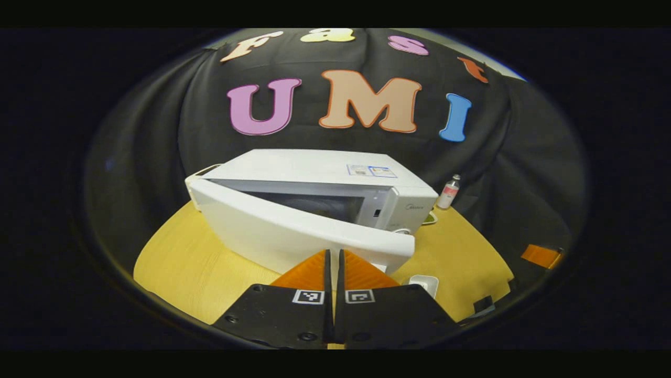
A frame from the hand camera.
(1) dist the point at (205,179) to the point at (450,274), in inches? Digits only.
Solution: 23.0
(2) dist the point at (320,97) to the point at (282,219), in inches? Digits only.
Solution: 20.1
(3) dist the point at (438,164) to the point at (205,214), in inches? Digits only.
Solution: 31.7
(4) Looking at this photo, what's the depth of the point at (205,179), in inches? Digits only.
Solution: 8.8
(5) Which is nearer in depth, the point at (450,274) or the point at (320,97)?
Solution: point at (450,274)
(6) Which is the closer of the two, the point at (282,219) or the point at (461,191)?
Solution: point at (282,219)
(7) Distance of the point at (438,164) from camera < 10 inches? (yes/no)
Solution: No.
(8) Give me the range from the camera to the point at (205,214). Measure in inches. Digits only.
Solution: 8.9
